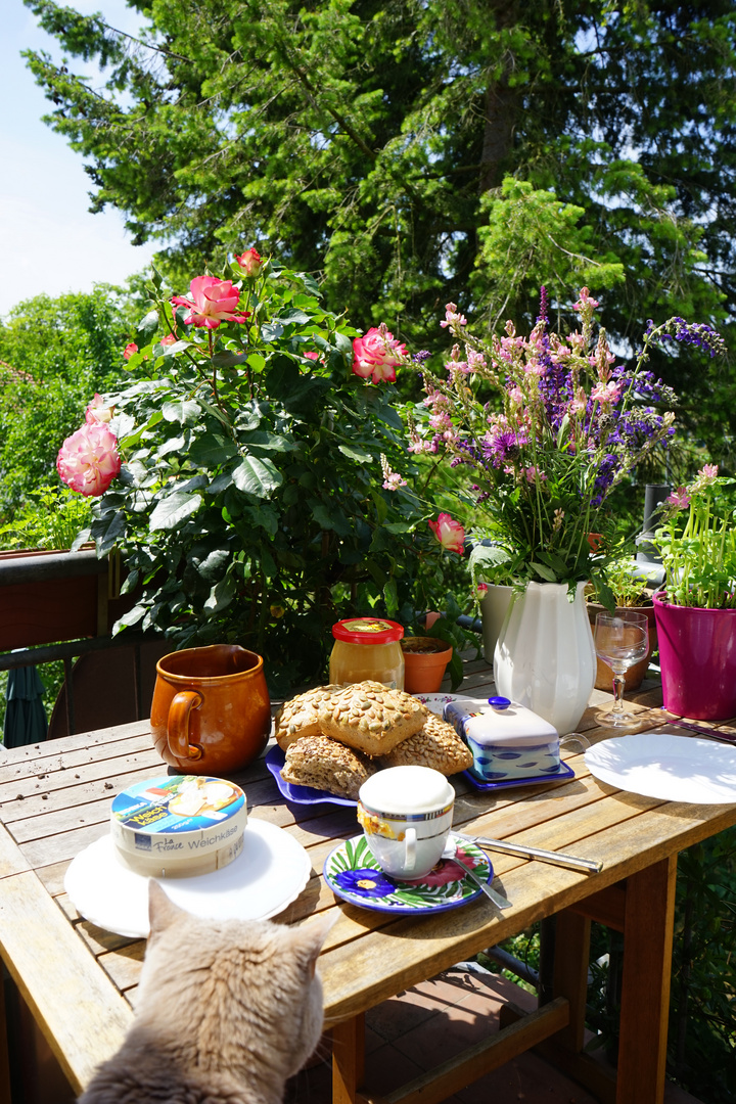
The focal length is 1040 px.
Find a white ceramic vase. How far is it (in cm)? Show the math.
Position in the image: (547, 653)
Endpoints: (542, 583), (560, 735)
Size in pixels = √((560 - 542)² + (735 - 583)²) = 153 px
Physical size ≈ 18.9 cm
Distance from the camera = focal length × physical size / size in pixels = 1040 × 18.9 / 153 = 128.5 cm
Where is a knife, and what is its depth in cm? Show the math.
Position in the image: (534, 854)
Endpoints: (454, 833), (602, 868)
Size in pixels = √((602 - 454)² + (868 - 833)²) = 152 px
Physical size ≈ 14.3 cm
Distance from the camera = focal length × physical size / size in pixels = 1040 × 14.3 / 152 = 97.8 cm
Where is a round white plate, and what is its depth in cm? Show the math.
Position in the image: (196, 894)
Endpoints: (69, 894), (309, 870)
Size in pixels = √((309 - 69)² + (894 - 870)²) = 241 px
Physical size ≈ 20.9 cm
Distance from the camera = focal length × physical size / size in pixels = 1040 × 20.9 / 241 = 90.2 cm
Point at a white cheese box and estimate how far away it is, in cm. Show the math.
Position in the image: (179, 825)
Endpoints: (110, 833), (247, 817)
Size in pixels = √((247 - 110)² + (833 - 817)²) = 138 px
Physical size ≈ 12.1 cm
Distance from the camera = focal length × physical size / size in pixels = 1040 × 12.1 / 138 = 91.2 cm
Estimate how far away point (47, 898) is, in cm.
92.4
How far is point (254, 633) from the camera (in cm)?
153.1
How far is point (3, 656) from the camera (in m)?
1.630
